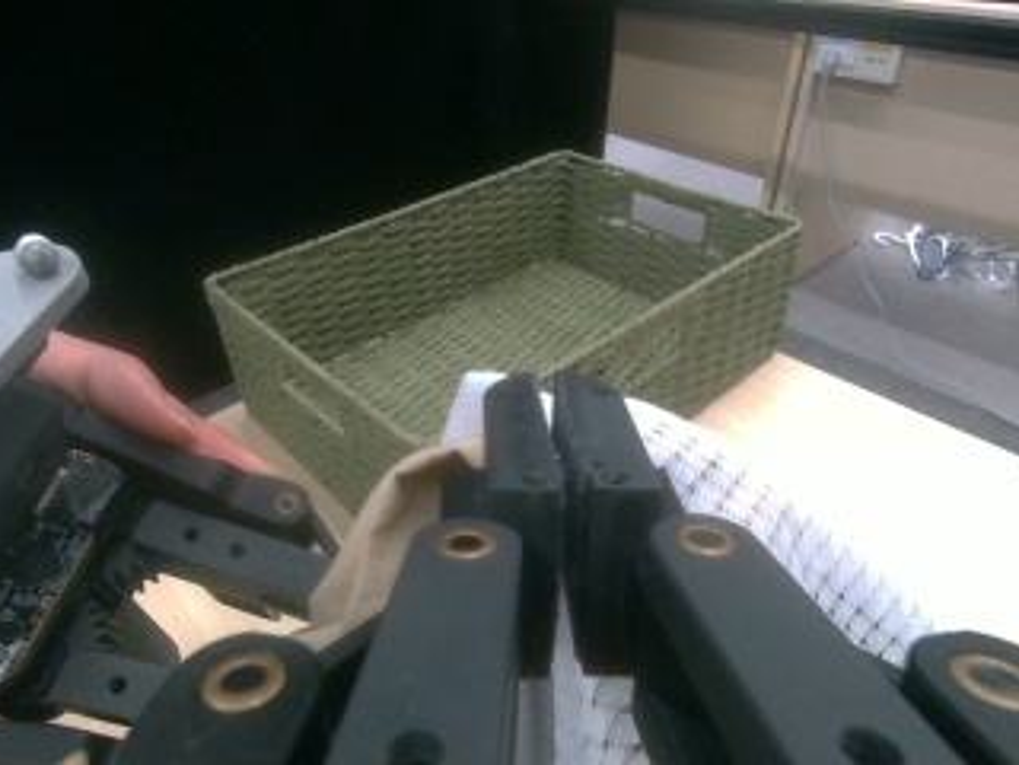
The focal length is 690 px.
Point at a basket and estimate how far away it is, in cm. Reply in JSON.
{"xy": [574, 266], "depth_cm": 70.9}
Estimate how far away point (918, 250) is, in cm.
187.8
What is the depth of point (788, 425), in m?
0.51
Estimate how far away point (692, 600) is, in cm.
6.0
